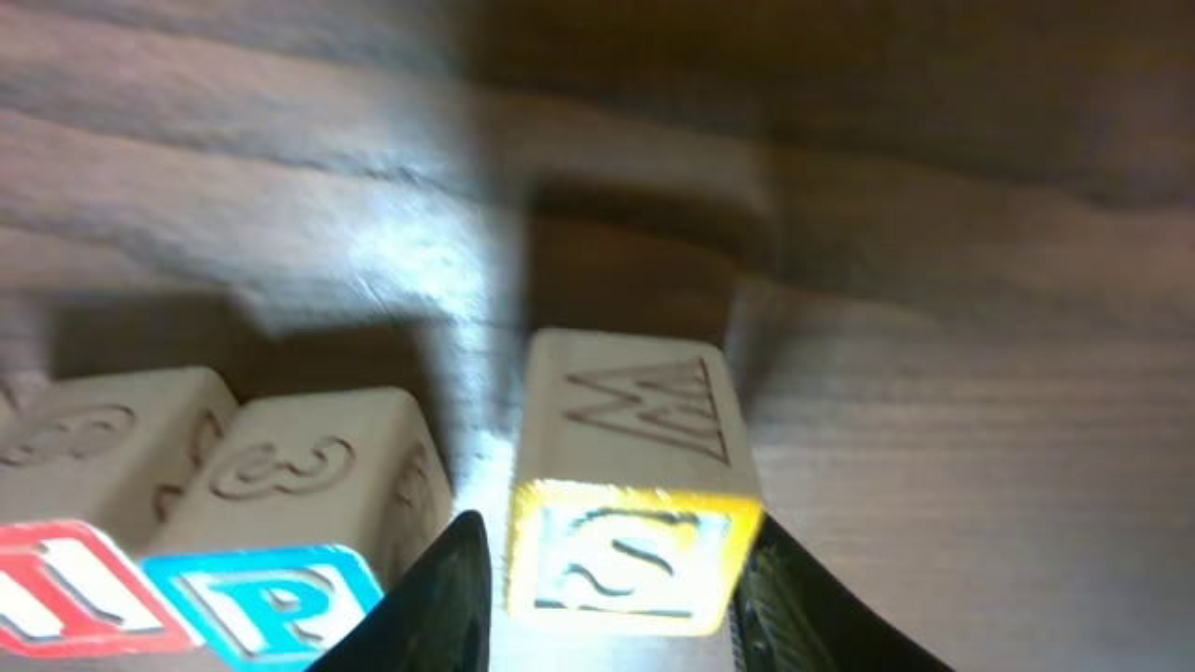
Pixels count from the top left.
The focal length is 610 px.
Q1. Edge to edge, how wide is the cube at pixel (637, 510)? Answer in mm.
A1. 29 millimeters

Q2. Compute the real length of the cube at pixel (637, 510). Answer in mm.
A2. 41 millimeters

